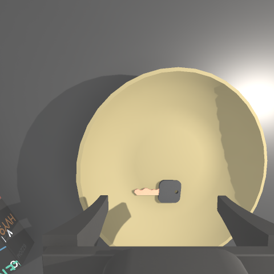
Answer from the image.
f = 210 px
### Estimate the real-world distance between the key at pixel <164, 191> and the bowl at pixel <172, 144>. Round it. Spell it out.
five centimetres

### Which is farther out, the point at <82, 2> or the point at <250, 36>?
the point at <250, 36>

### Where along the depth axis is the key at pixel <164, 191>, counting from the camera? Round it. Spell it out.
twenty-one centimetres

